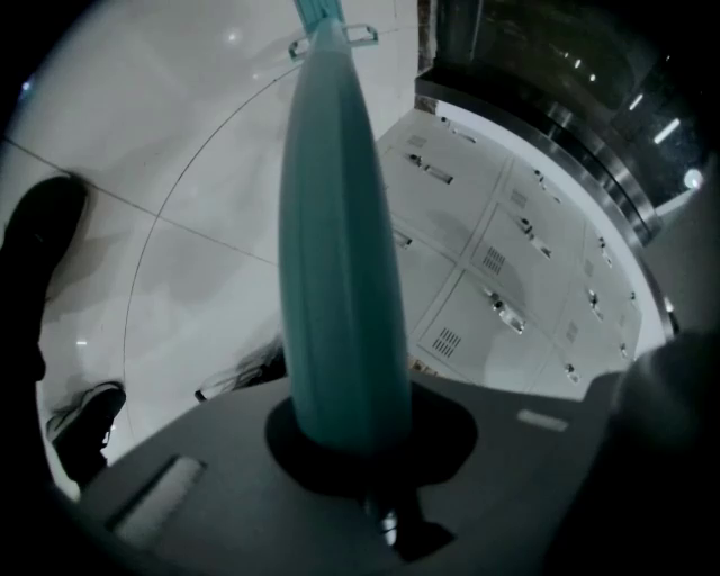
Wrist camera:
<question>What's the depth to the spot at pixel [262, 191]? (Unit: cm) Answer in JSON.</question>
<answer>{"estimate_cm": 32.4}</answer>
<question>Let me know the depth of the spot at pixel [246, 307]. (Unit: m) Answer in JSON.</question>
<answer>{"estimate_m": 0.501}</answer>
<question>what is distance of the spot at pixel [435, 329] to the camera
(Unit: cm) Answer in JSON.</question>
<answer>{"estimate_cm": 42.4}</answer>
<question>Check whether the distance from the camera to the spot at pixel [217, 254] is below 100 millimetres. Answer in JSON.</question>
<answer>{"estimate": false}</answer>
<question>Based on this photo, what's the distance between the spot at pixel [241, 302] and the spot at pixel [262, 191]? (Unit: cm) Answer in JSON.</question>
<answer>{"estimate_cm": 33.6}</answer>
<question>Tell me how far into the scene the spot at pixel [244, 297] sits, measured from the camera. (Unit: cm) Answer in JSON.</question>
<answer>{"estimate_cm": 46.9}</answer>
